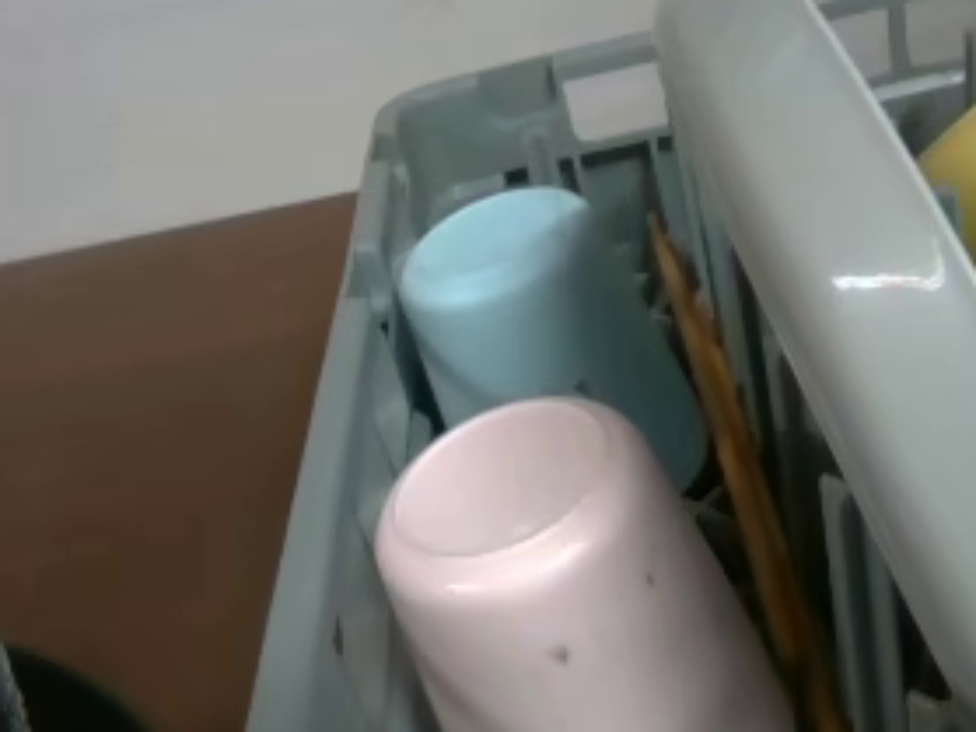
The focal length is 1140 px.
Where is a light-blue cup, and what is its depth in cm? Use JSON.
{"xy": [533, 323], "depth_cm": 29.7}
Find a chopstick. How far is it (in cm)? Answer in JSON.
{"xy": [788, 611], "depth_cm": 27.8}
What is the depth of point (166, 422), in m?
0.476
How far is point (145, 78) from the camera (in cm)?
60.9
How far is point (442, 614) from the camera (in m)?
0.207
